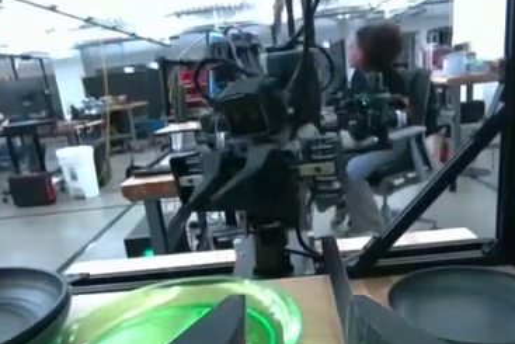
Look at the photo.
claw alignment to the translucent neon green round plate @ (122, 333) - left by 10.7 centimetres, down by 11.5 centimetres
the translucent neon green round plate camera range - 31.5 centimetres
